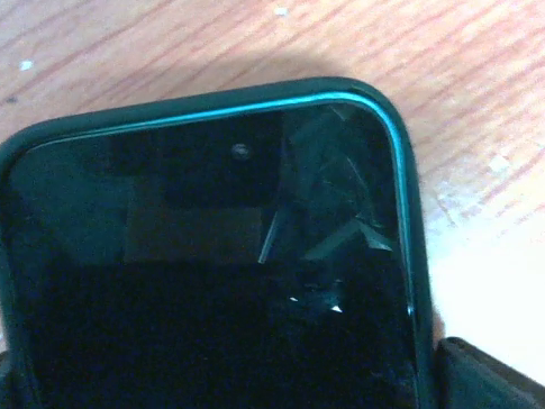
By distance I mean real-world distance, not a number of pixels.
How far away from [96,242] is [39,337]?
2.1 cm

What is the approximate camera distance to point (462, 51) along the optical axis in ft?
0.284

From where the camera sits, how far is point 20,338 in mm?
75

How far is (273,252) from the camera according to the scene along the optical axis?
7.6cm

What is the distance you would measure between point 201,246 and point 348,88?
0.119 ft

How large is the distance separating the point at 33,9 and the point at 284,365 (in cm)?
8.4

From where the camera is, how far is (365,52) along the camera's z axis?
86mm

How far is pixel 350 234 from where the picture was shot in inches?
3.04

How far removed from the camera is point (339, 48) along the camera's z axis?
86mm

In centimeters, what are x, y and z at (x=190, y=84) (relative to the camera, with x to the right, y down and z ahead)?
(-1.6, -2.4, 8.6)

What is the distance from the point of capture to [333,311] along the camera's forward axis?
0.079 m

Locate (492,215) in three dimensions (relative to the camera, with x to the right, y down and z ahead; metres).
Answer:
(0.045, 0.002, 0.093)

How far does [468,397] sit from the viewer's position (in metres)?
0.083

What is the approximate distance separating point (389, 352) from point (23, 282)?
0.067m

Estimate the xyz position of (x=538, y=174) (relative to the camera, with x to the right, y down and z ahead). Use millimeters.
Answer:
(53, -6, 92)

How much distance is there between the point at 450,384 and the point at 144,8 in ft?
0.308

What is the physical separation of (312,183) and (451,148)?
3.4 cm

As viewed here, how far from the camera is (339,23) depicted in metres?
0.085
